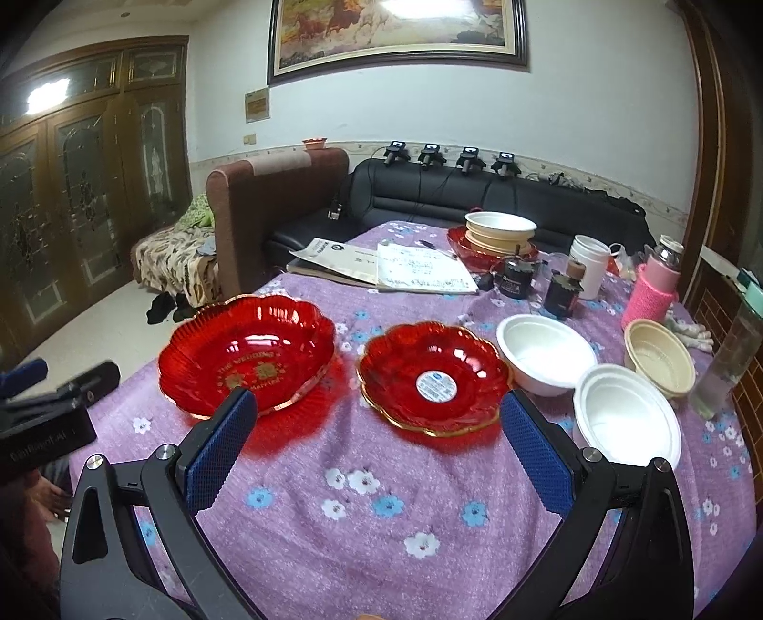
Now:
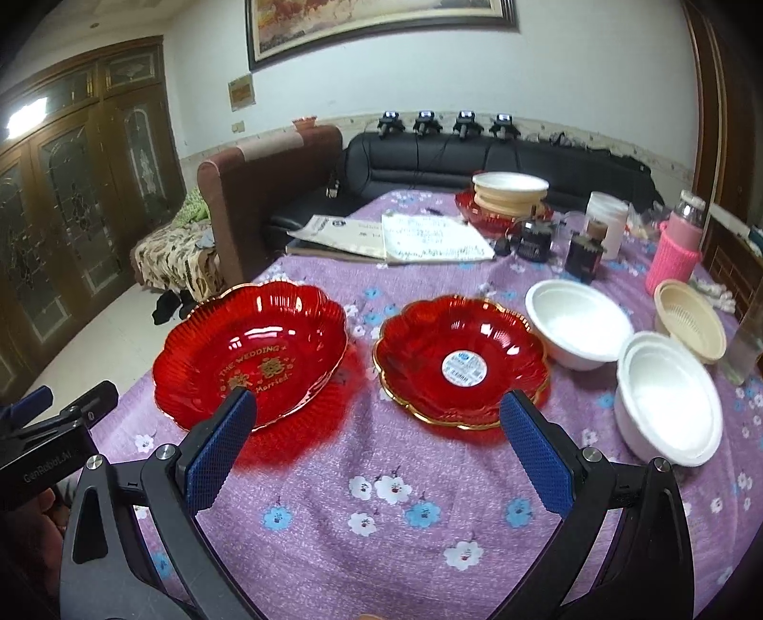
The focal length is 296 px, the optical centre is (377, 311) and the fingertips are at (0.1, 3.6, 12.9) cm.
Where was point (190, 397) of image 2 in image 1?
[190, 388]
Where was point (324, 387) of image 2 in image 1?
[311, 391]
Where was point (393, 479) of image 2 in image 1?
[364, 473]
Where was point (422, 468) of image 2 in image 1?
[390, 466]
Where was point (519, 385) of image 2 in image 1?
[483, 404]
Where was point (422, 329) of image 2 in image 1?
[402, 350]
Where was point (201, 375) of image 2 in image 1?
[201, 371]
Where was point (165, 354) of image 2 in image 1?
[170, 348]
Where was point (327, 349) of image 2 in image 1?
[317, 359]
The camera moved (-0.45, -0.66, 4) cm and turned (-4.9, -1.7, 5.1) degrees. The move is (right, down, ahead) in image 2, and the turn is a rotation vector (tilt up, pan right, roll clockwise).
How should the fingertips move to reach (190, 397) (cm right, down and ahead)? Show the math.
Match in image 1: (190, 388)
Lens distortion: significant, but it mostly cancels in the depth
Without the rotation = (190, 388) rotated by (4.9, 1.7, -5.1) degrees = (212, 376)
Shift in x = 212 − 190 = 22 px
Pixels from centre = 212 − 377 = -165 px
Depth = (focal length × move right − pixels from centre × move ahead) / shift = (296 × (-0.45) − (-165) × 4) / 22 = (-133.2 − (-660)) / 22 = 526.8 / 22 = 23.9 cm
Right of the camera ≈ -18.3 cm
Down from the camera ≈ 8.4 cm
From the fingertips = (right, down, depth) − fingertips = (-18.3, 8.4, 23.9) − (0.1, 3.6, 12.9) = (-18.4, 4.8, 11.0) cm
Would closing now pinch that exact spot? no
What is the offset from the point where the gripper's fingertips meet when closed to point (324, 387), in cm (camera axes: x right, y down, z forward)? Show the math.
Match in image 1: (311, 391)
Lens distortion: too large to triangulate
Depth by eye ≈ 26.0 cm
Right of the camera ≈ -4.8 cm
Down from the camera ≈ 6.9 cm
From the fingertips = (right, down, depth) − fingertips = (-4.8, 6.9, 26.0) − (0.1, 3.6, 12.9) = (-4.9, 3.3, 13.1) cm
Would closing now pinch that exact spot? no
